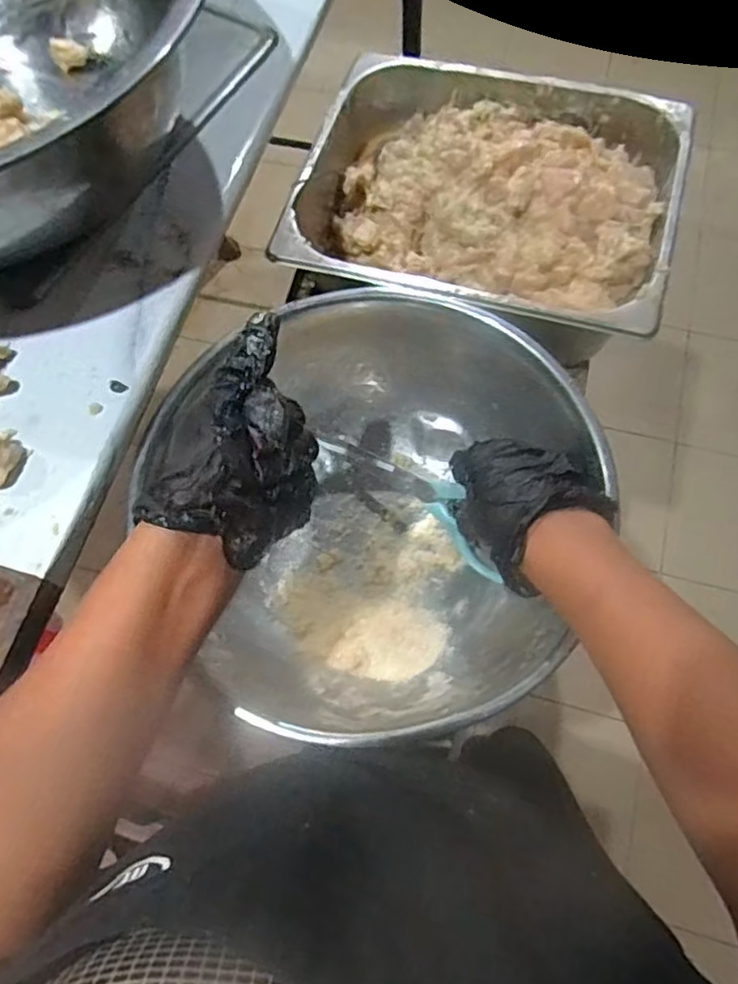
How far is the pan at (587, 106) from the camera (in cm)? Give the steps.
Edge pixels: (299, 172), (675, 248)
Physical size ≈ 34.8 cm
Apparent size = √((675 - 299)² + (248 - 172)²) = 384 px
Focal length ≈ 620 px
Depth = focal length × physical size / apparent size = 620 × 34.8 / 384 = 56.2 cm
